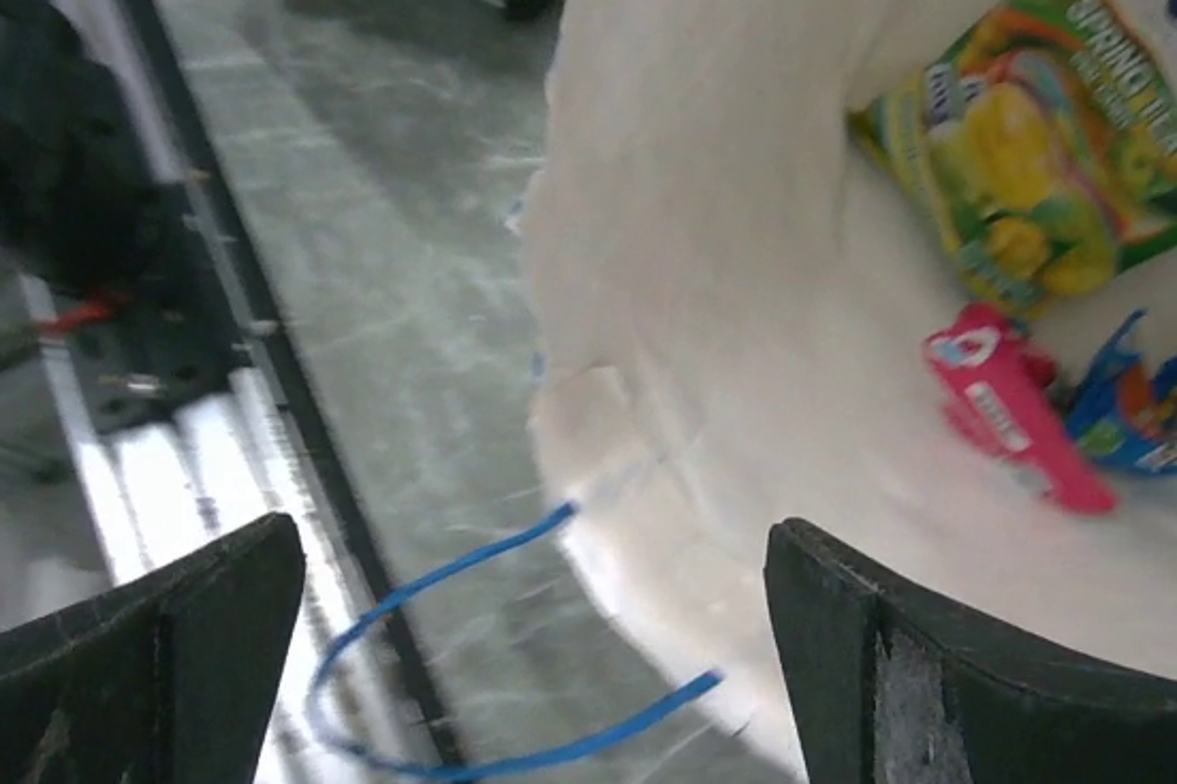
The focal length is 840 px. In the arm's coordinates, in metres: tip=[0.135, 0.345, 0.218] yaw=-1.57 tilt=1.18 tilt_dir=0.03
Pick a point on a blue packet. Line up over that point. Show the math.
Blue packet: pixel (1173, 406)
Going straight down, the gripper lands at: (595, 619)
Error right in the image: about 0.228 m
Error up in the image: about 0.078 m
Image right, in the arm's axes = (cos(yaw), sin(yaw)) = (cos(-1.57), sin(-1.57)) = (0.001, -1.000)
Image up, in the arm's axes = (-sin(yaw), cos(yaw)) = (1.000, 0.001)
Move = error right * image right + error up * image up = 0.228 * (0.001, -1.000) + 0.078 * (1.000, 0.001) = (0.078, -0.228) m
New position = tip + move = (0.135, 0.345) + (0.078, -0.228) = (0.213, 0.117) m
Distance to move = sqrt(0.078^2 + (-0.228)^2) = 0.241 m
Already lined up (within 0.02 m)? 0.241 >= 0.02, so no
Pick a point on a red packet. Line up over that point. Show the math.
Red packet: pixel (998, 385)
Going straight down, the gripper lands at: (595, 619)
Error right in the image: about 0.160 m
Error up in the image: about 0.086 m
Image right, in the arm's axes = (cos(yaw), sin(yaw)) = (cos(-1.57), sin(-1.57)) = (0.001, -1.000)
Image up, in the arm's axes = (-sin(yaw), cos(yaw)) = (1.000, 0.001)
Move = error right * image right + error up * image up = 0.160 * (0.001, -1.000) + 0.086 * (1.000, 0.001) = (0.086, -0.160) m
New position = tip + move = (0.135, 0.345) + (0.086, -0.160) = (0.221, 0.185) m
Distance to move = sqrt(0.086^2 + (-0.160)^2) = 0.182 m
Already lined up (within 0.02 m)? 0.182 >= 0.02, so no
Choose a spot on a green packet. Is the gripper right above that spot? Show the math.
Green packet: pixel (1037, 139)
Going straight down, the gripper lands at: (595, 619)
Error right in the image: about 0.189 m
Error up in the image: about 0.194 m
Image right, in the arm's axes = (cos(yaw), sin(yaw)) = (cos(-1.57), sin(-1.57)) = (0.001, -1.000)
Image up, in the arm's axes = (-sin(yaw), cos(yaw)) = (1.000, 0.001)
Move = error right * image right + error up * image up = 0.189 * (0.001, -1.000) + 0.194 * (1.000, 0.001) = (0.194, -0.189) m
New position = tip + move = (0.135, 0.345) + (0.194, -0.189) = (0.329, 0.156) m
Distance to move = sqrt(0.194^2 + (-0.189)^2) = 0.271 m
Lined up (within 0.02 m)? 0.271 >= 0.02, so no
